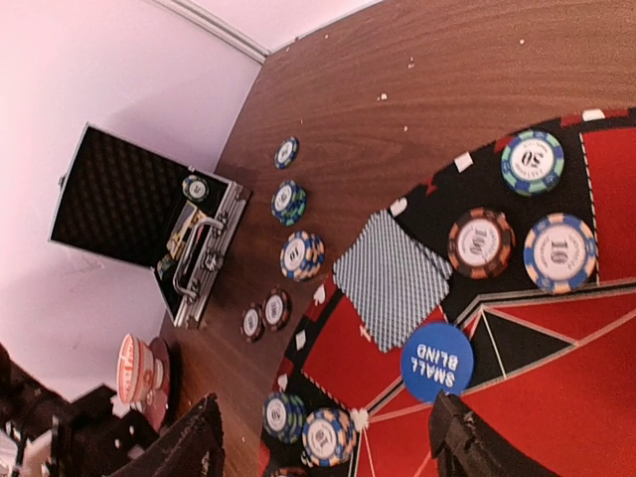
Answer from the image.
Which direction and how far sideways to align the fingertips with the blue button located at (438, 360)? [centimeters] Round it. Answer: Right: 6 cm.
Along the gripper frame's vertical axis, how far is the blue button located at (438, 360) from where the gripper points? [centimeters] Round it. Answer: Down: 5 cm.
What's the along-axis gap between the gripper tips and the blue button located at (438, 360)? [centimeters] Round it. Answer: 7 cm.
